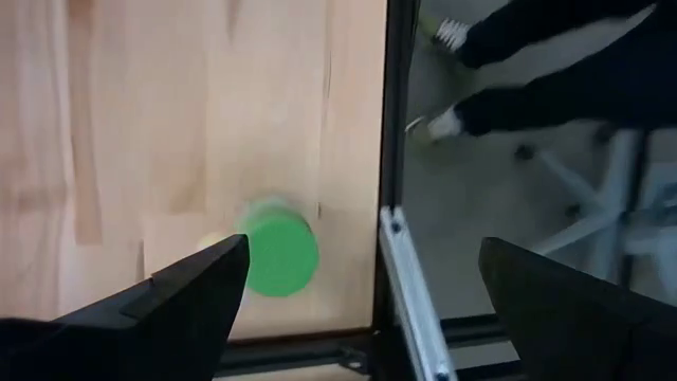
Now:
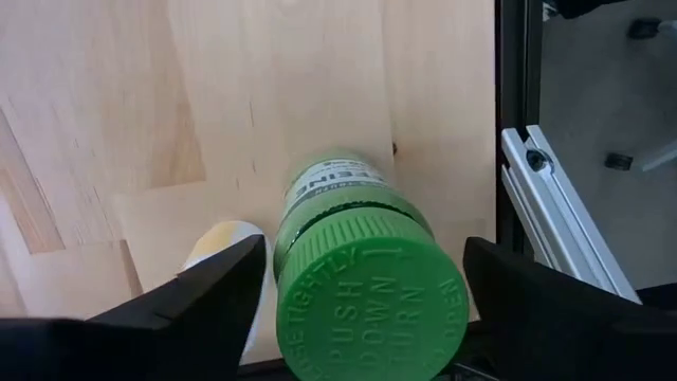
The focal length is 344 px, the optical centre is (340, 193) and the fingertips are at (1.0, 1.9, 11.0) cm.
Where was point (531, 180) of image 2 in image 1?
[392, 240]
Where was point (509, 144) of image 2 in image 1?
[383, 216]
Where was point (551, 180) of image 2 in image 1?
[402, 241]
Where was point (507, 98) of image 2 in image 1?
[386, 185]
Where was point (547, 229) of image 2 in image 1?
[397, 273]
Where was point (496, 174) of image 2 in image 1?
[376, 233]
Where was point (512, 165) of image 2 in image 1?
[384, 228]
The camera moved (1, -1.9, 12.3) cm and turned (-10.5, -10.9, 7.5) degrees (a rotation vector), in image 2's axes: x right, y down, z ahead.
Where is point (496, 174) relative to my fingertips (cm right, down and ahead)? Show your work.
Match in image 1: (376, 233)
Lens distortion: small
Corrected for the turn = (376, 233) rotated by (10.5, 10.9, -7.5) degrees = (445, 160)
Parallax in x = 445 − 496 = -51 px
Pixels from centre = 445 − 340 = 105 px
Depth = (focal length × move right − pixels from centre × move ahead) ÷ parallax = (344 × 1 − 105 × 12.3) ÷ (-51) = (344 − 1291.5) ÷ (-51) = -947.5 ÷ (-51) = 18.6 cm
Right of the camera = (x − centre x) × depth ÷ focal length = (496 − 340) × 18.6 ÷ 344 = 8.4 cm
Down from the camera = (y − centre y) × depth ÷ focal length = (174 − 193) × 18.6 ÷ 344 = -1.0 cm
From the fingertips = (right, down, depth) − fingertips = (8.4, -1.0, 18.6) − (1.0, 1.9, 11.0) = (7.4, -2.9, 7.6) cm
Is that point where the fingertips would close? no
